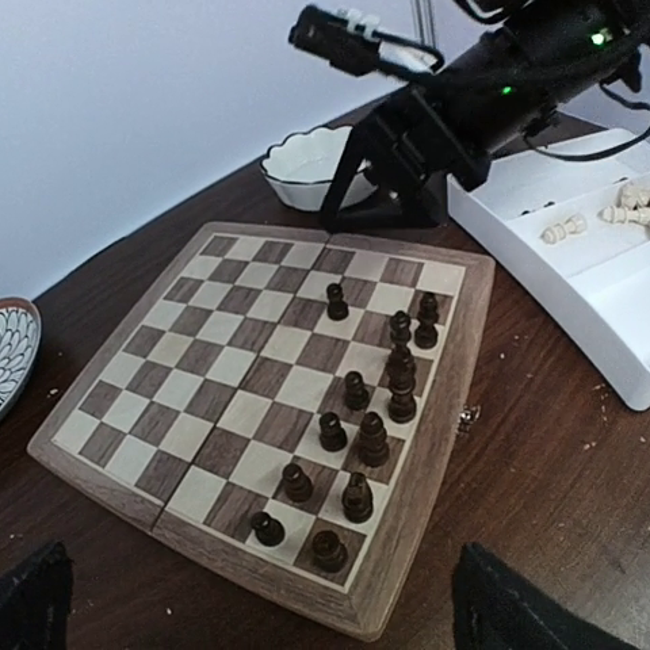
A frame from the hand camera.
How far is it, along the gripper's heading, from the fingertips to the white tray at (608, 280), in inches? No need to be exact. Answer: 9in forward.
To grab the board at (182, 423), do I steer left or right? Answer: left
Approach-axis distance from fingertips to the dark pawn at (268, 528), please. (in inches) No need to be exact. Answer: I'd say 4in.
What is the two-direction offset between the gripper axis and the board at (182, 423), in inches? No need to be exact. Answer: It's 2in to the left and 4in down.
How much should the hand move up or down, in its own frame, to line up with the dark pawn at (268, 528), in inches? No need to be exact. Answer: Go 4in down.
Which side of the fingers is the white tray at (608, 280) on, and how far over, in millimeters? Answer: My estimate is 278mm to the right.
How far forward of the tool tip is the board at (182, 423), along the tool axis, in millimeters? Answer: Still 189mm.
